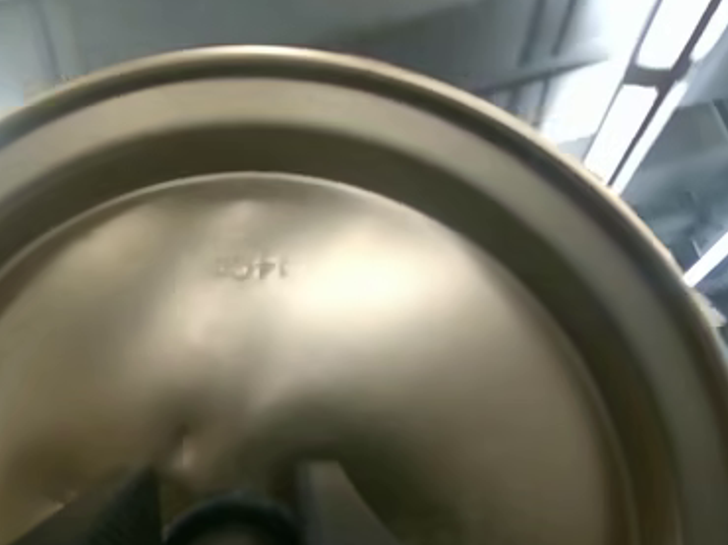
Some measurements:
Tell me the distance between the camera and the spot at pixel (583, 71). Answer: The spot at pixel (583, 71) sits about 221.7 cm away.
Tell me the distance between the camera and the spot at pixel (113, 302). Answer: The spot at pixel (113, 302) sits about 14.0 cm away.
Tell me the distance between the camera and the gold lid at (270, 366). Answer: The gold lid at (270, 366) sits about 13.9 cm away.
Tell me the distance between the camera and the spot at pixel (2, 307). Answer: The spot at pixel (2, 307) sits about 14.1 cm away.
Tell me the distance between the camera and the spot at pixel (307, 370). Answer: The spot at pixel (307, 370) sits about 13.9 cm away.
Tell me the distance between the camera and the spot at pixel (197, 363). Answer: The spot at pixel (197, 363) sits about 13.9 cm away.
